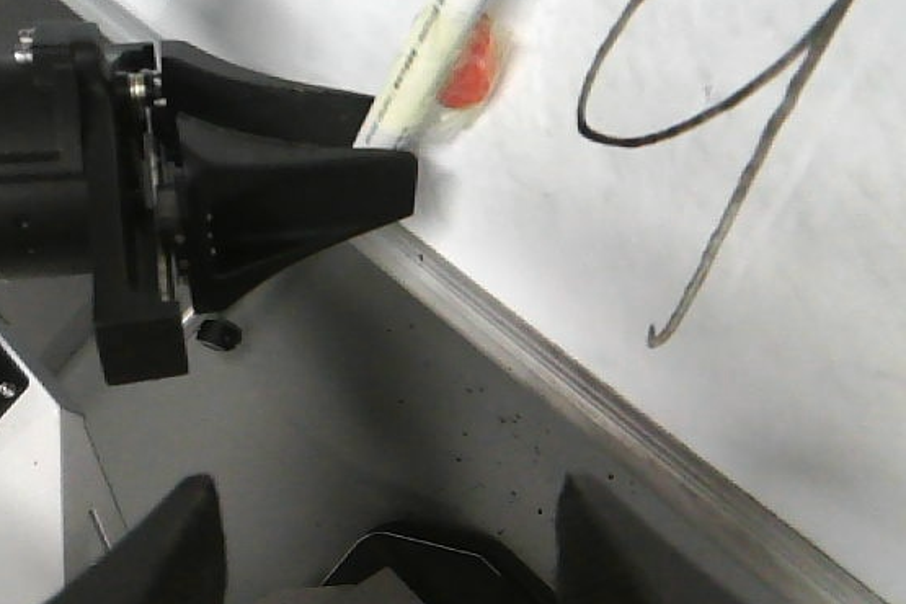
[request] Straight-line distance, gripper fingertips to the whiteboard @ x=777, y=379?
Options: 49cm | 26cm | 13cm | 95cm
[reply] 13cm
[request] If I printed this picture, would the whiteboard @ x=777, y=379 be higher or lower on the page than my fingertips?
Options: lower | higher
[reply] higher
